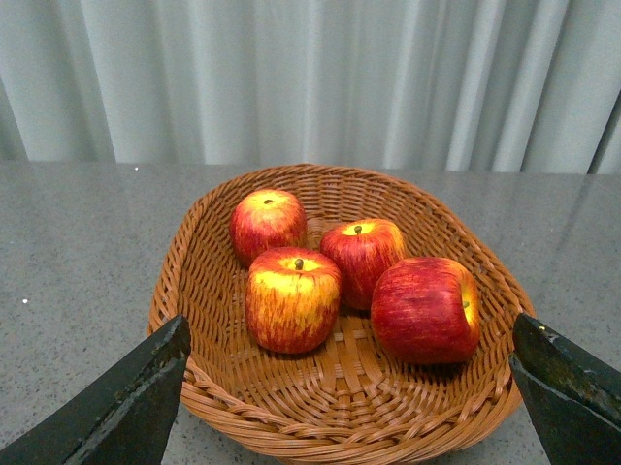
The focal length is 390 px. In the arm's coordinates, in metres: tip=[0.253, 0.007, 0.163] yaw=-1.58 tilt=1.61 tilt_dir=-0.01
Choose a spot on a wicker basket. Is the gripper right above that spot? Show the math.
Wicker basket: at (199, 242)
Where the gripper would land: below the picture
Offset right in the picture ~ -0.099 m
Offset up in the picture ~ 0.210 m
Picture right, in the arm's axes = (cos(yaw), sin(yaw)) = (cos(-1.58), sin(-1.58)) = (-0.009, -1.000)
Picture up, in the arm's axes = (-sin(yaw), cos(yaw)) = (1.000, -0.009)
Move = offset right * picture right + offset up * picture up = -0.099 * (-0.009, -1.000) + 0.210 * (1.000, -0.009) = (0.211, 0.097) m
Target = tip + move = (0.253, 0.007) + (0.211, 0.097) = (0.464, 0.104) m
Distance to move = sqrt(0.211**2 + 0.097**2) = 0.232 m
Lined up (within 0.02 m)? 0.232 >= 0.02, so no
